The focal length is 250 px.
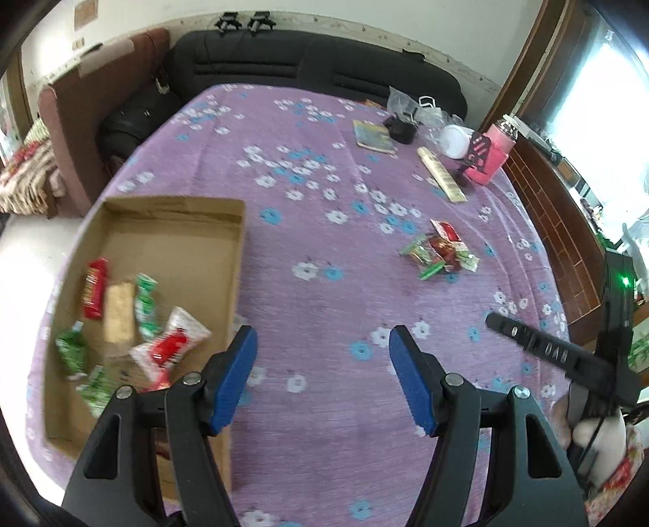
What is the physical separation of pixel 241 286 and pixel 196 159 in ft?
0.758

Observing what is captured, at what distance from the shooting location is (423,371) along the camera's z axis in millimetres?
77

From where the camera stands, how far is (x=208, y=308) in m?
0.225

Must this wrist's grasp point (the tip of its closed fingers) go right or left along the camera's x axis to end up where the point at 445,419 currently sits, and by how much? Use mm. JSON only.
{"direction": "right", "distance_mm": 36}

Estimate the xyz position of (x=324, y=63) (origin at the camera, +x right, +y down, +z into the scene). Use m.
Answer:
(0.011, -1.087, 1.001)

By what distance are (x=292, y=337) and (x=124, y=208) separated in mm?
261

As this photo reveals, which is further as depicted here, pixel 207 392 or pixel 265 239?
pixel 265 239

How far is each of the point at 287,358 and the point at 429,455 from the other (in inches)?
7.33

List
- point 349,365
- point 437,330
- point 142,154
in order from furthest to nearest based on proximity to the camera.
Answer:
point 142,154
point 437,330
point 349,365

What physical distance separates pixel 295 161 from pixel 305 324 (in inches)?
10.25

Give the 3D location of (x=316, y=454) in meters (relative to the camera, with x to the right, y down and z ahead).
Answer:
(-0.005, 0.167, 0.177)

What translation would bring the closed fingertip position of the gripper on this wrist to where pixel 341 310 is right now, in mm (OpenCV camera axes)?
(20, 10, 129)

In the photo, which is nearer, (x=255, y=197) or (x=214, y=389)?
(x=214, y=389)

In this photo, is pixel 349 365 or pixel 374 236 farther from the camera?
pixel 374 236

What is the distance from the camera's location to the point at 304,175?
349mm

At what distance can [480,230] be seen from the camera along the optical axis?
38.6cm

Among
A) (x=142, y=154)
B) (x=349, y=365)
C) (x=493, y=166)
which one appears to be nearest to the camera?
(x=349, y=365)

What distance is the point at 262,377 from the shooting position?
0.207 metres

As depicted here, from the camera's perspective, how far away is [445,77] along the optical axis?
1.049m

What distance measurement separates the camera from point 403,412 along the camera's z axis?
0.212 m

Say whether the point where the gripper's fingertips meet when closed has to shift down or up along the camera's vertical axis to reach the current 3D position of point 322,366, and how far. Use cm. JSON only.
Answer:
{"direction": "down", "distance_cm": 5.9}

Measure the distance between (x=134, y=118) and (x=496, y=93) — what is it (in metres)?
2.225

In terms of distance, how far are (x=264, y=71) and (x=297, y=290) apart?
4.418 feet

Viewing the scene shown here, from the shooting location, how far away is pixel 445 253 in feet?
0.983

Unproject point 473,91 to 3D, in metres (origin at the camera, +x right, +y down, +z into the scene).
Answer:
(1.034, -1.203, 1.150)

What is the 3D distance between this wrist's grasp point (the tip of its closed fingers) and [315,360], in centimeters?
11.0

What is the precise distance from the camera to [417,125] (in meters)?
0.456
